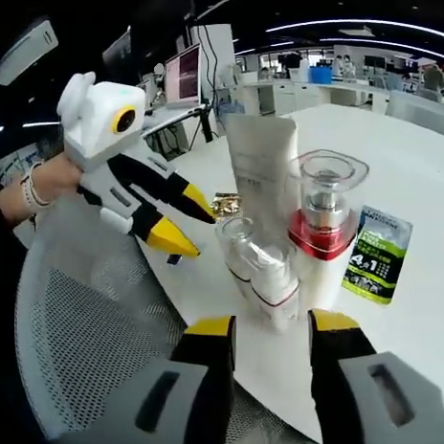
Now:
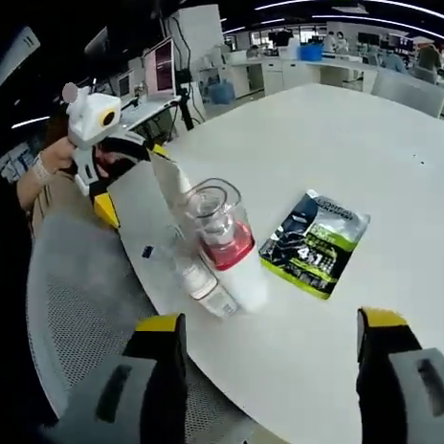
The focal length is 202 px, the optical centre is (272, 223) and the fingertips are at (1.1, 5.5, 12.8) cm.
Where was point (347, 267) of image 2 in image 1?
[402, 273]
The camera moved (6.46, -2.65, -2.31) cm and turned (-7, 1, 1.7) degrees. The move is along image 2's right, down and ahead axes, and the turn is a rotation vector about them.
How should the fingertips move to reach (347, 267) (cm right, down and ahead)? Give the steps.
Same point in image 1: (402, 273)
Lens distortion: too large to triangulate
Depth by eye ≈ 24.9 cm
Right of the camera ≈ 9.9 cm
Down from the camera ≈ 5.9 cm
From the fingertips = (right, down, depth) − fingertips = (9.9, 5.9, 24.9) − (1.1, 5.5, 12.8) = (8.8, 0.4, 12.1) cm
Would closing now pinch that exact spot? no
